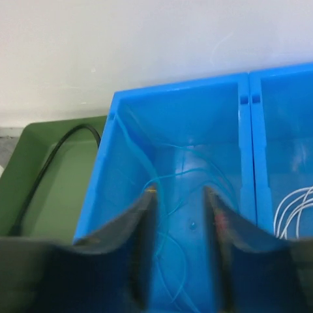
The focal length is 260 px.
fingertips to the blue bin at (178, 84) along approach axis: 0.154 m.
